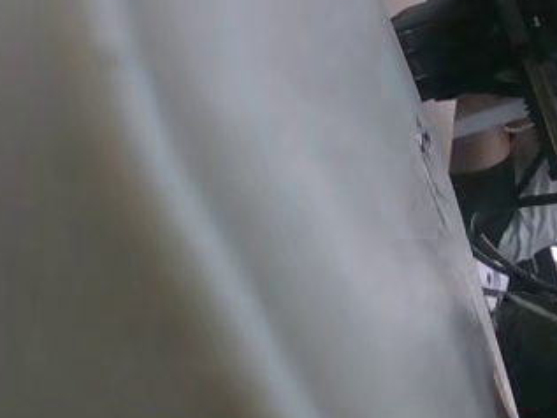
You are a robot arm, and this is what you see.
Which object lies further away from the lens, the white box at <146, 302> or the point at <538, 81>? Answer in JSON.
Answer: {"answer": "point at <538, 81>"}
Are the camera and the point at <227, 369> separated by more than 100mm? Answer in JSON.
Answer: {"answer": false}
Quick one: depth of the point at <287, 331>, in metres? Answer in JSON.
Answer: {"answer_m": 0.069}
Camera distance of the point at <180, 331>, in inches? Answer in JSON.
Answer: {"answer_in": 2.6}
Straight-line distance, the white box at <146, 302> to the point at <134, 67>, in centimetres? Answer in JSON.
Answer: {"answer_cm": 2.5}
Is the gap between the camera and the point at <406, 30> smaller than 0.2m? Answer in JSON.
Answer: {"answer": false}
